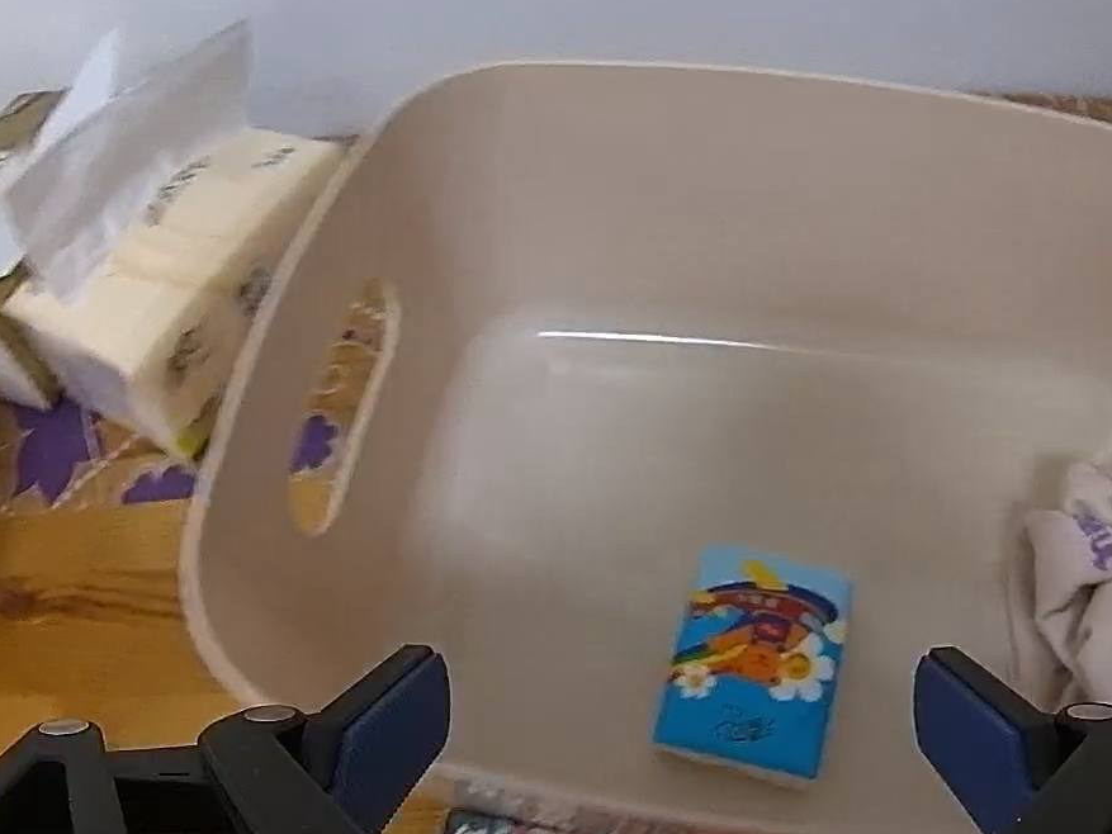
If this image were split down the middle into two tiles, which tile would hold the part of the tissue box located at column 169, row 293, left or right? left
Which side should I shove the tissue box located at column 169, row 293 from, right or left, so it slides out of the frame across the closer side edge? right
To move the blue cartoon tissue pack to the centre of the picture, should it be slid left or right? left
